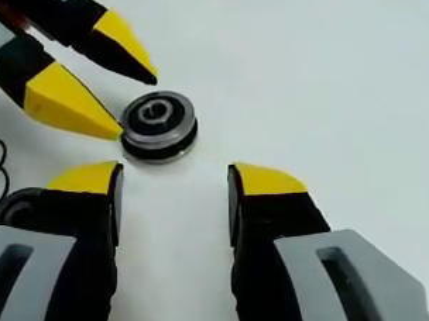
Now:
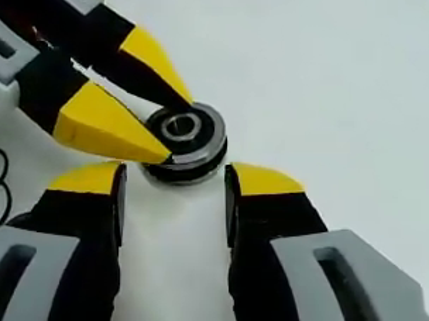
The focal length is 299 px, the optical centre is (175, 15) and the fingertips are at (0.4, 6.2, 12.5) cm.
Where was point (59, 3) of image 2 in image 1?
out of view
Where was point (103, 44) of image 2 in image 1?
[81, 26]
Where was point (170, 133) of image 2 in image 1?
[145, 117]
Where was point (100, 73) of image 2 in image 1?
[79, 52]
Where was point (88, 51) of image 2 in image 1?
[67, 33]
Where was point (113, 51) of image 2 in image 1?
[88, 31]
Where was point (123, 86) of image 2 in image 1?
[100, 63]
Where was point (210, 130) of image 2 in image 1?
[181, 114]
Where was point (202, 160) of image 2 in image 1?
[172, 139]
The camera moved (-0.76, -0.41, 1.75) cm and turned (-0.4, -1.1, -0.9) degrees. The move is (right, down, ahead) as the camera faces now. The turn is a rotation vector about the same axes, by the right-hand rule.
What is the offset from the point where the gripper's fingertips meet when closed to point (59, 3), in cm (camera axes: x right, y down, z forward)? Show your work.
Same point in image 1: out of view, so can't triangulate
Depth by eye ≈ 14.1 cm
Right of the camera ≈ -5.7 cm
Down from the camera ≈ -0.6 cm
Offset = (right, down, depth) − fingertips = (-5.7, -0.6, 14.1) − (0.4, 6.2, 12.5) = (-6.1, -6.8, 1.6) cm
Is that point where the fingertips would close? no
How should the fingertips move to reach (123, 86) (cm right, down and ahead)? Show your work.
Same point in image 1: (100, 63)
Lens distortion: too large to triangulate
Depth by eye ≈ 14.7 cm
Right of the camera = (x − centre x) × depth / focal length = (123 − 175) × 14.7 / 299 = -2.6 cm
Down from the camera = (y − centre y) × depth / focal length = (86 − 15) × 14.7 / 299 = 3.5 cm
Offset = (right, down, depth) − fingertips = (-2.6, 3.5, 14.7) − (0.4, 6.2, 12.5) = (-3.0, -2.7, 2.2) cm
Is that point where the fingertips would close? no
